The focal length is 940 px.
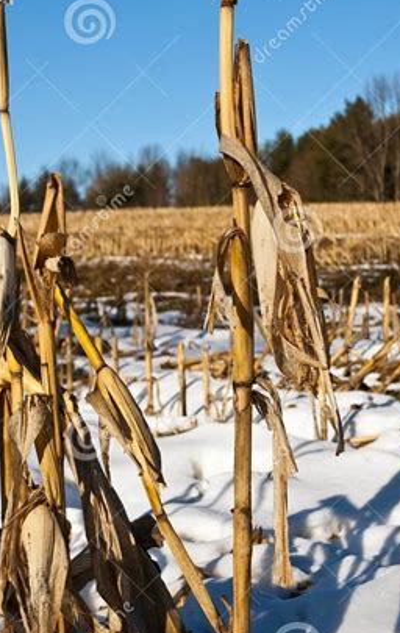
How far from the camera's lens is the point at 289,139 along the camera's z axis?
57927mm

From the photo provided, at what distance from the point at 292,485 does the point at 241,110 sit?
279 cm

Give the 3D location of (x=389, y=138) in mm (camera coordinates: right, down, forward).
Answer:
(8998, -8430, 45109)

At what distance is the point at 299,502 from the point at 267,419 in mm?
2324

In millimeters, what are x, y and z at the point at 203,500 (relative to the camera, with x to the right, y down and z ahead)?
(16, 768, 3905)

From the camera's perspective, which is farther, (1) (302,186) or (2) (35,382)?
(1) (302,186)

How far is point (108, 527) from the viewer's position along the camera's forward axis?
5.77 feet

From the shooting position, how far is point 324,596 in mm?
2760

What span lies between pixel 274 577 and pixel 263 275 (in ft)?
6.06

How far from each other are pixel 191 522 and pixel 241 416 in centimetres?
222

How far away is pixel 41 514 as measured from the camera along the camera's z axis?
5.38 feet

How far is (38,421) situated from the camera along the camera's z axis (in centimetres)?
165

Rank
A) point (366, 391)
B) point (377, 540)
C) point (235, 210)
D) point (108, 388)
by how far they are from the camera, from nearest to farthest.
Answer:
point (235, 210), point (108, 388), point (377, 540), point (366, 391)

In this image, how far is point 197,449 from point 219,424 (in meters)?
0.54

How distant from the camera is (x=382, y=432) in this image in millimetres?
5027

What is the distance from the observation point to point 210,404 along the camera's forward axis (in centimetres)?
543

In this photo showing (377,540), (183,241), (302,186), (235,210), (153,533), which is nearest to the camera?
(235,210)

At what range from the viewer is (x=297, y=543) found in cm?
338

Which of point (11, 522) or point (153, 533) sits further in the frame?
point (153, 533)

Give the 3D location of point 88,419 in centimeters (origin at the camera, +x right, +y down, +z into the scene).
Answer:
(-66, 61, 556)

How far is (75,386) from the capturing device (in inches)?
255

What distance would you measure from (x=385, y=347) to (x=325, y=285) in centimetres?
549

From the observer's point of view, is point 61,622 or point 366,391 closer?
point 61,622
